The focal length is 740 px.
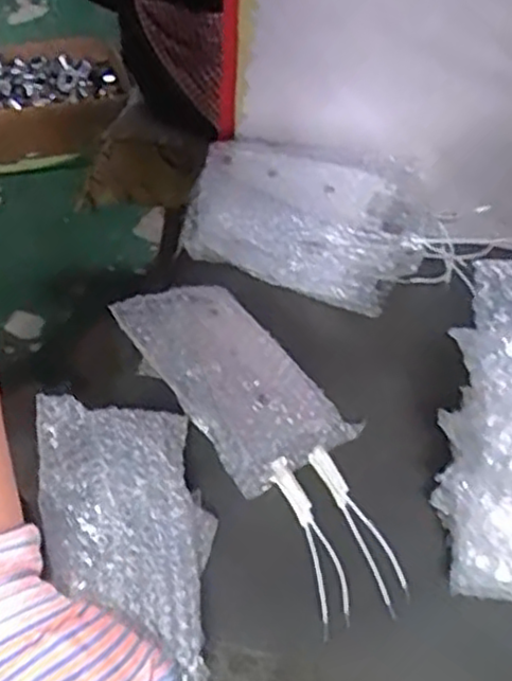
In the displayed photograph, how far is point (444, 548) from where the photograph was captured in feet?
1.499

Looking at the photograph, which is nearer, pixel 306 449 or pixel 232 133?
pixel 306 449

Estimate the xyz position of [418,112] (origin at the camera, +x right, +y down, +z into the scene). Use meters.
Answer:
(0.139, -0.195, 0.663)

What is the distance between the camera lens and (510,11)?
0.573 metres

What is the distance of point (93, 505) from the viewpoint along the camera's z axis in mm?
381

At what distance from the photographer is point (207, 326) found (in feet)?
1.696

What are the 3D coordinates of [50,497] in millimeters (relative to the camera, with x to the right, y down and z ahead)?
(-110, 84, 382)

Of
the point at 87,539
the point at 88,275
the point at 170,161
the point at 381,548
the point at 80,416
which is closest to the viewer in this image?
the point at 87,539

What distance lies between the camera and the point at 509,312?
34.4 centimetres

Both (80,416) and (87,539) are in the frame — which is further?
(80,416)

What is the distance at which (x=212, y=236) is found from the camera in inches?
23.43

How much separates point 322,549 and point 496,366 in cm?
16.9

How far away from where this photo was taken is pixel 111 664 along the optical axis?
30.0 centimetres

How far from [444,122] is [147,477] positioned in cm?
42.5

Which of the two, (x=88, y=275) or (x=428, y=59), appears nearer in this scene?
(x=428, y=59)

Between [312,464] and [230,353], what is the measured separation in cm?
9.5

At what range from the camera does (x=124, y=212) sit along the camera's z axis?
186.3cm

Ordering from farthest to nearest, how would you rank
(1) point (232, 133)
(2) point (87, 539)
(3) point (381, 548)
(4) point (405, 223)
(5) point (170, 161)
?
(5) point (170, 161) > (1) point (232, 133) > (4) point (405, 223) > (3) point (381, 548) > (2) point (87, 539)

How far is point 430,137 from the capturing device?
0.667 metres

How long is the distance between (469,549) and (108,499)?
0.198 metres

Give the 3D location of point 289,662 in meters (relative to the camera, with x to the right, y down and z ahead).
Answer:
(0.019, 0.180, 0.403)

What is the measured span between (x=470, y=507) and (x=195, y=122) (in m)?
0.851

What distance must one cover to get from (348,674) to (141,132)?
954mm
